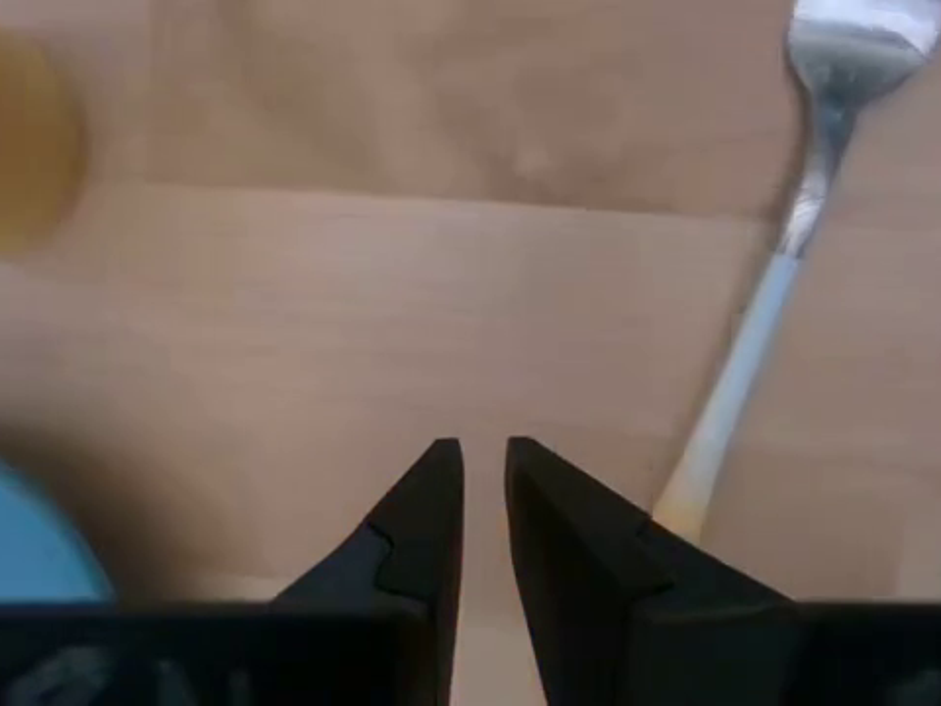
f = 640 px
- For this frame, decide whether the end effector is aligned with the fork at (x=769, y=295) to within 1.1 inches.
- Nope.
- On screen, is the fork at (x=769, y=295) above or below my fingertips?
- Above.
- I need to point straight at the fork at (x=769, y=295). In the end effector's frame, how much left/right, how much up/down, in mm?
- 57 millimeters to the right and 22 millimeters up.
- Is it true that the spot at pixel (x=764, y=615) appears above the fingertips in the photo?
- Nope.
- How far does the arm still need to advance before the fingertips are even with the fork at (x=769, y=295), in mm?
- About 27 millimeters.
